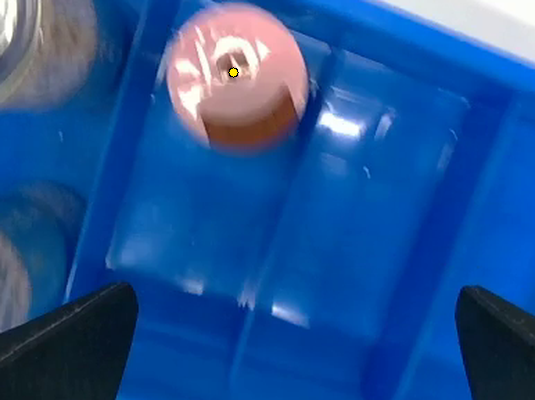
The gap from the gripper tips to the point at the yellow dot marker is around 8cm.
